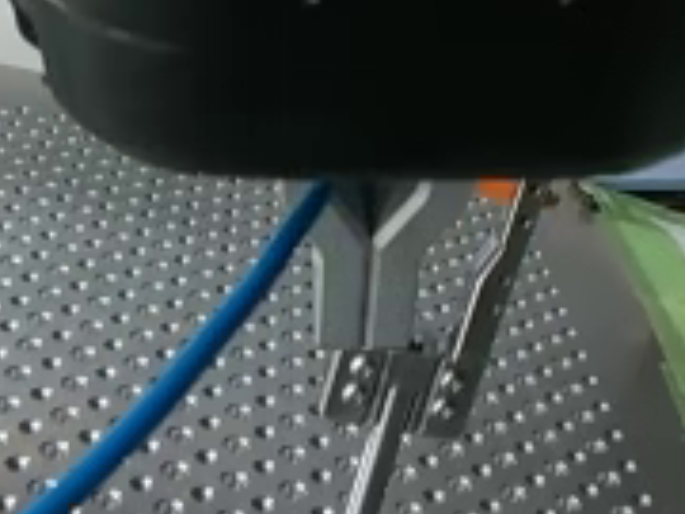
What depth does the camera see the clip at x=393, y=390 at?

23.7 cm.

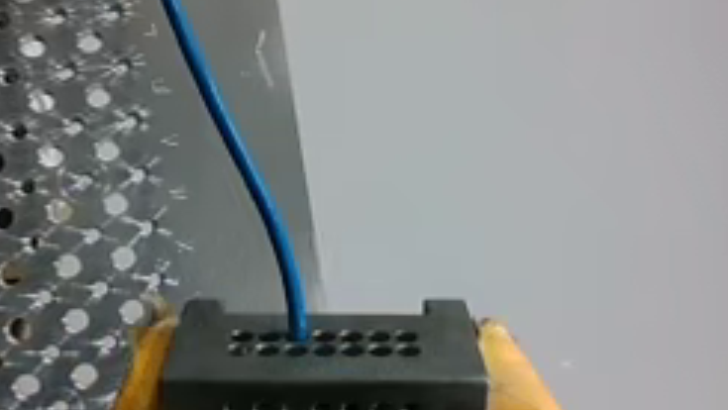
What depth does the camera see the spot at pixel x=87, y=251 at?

31.6 cm.

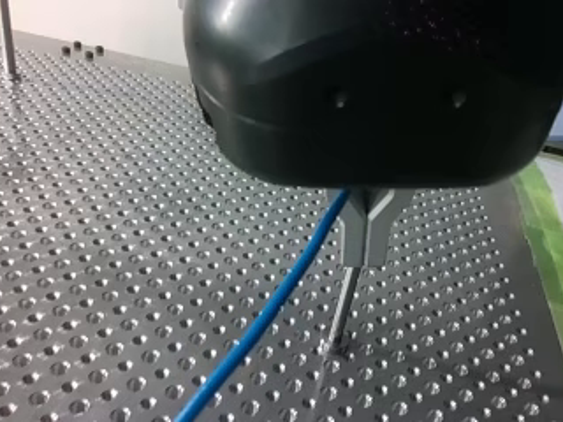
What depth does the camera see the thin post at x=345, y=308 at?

30.8 cm.

